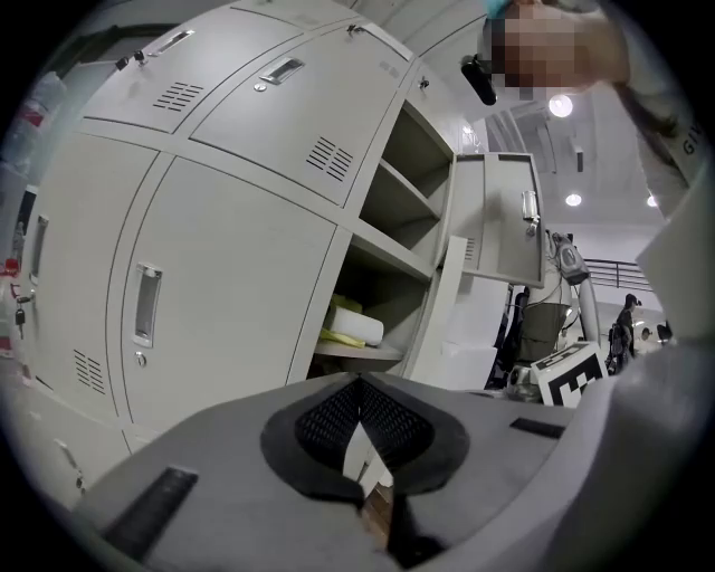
Question: Estimate the distance between the camera and the closed lockers near (213, 313). Measure in centimeters.
Answer: About 17.7 cm.

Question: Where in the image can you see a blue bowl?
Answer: I can't spot any blue bowl.

